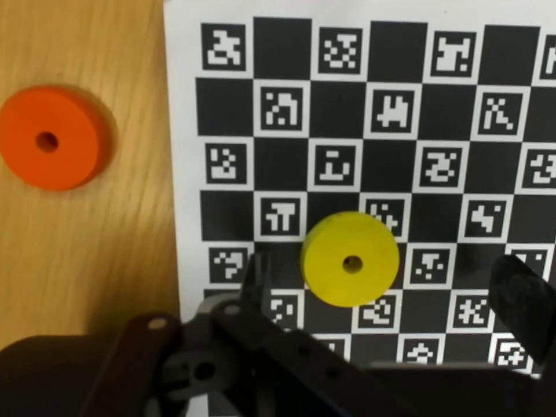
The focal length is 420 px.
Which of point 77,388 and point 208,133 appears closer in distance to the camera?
point 77,388

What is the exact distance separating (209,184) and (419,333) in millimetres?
105

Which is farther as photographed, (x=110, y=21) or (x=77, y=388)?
(x=110, y=21)

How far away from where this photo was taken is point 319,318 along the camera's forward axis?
0.17 meters

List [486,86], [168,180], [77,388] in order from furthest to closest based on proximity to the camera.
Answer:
[168,180], [486,86], [77,388]

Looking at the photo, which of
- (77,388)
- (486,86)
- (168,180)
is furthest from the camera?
(168,180)

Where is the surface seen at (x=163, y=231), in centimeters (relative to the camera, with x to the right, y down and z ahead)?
(-4.7, 1.0, 17.7)

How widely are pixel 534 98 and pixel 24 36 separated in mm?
182

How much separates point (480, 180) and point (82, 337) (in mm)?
152

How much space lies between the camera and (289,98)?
0.494 feet

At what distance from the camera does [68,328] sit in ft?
0.63

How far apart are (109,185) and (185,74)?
2.16 inches

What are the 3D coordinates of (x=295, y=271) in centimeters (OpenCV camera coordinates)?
(0.7, 2.5, 16.7)

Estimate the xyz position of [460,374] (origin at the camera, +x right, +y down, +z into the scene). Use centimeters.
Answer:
(4.0, 3.7, 9.2)

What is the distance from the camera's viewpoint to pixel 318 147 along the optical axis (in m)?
0.15

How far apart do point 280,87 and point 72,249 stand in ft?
0.36

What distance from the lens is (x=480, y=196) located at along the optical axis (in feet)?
0.52

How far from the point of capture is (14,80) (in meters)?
0.16

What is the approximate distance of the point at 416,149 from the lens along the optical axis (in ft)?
0.51

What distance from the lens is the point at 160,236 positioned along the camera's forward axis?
0.582 ft

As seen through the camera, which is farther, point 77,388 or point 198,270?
point 198,270

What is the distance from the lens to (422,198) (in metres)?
0.16
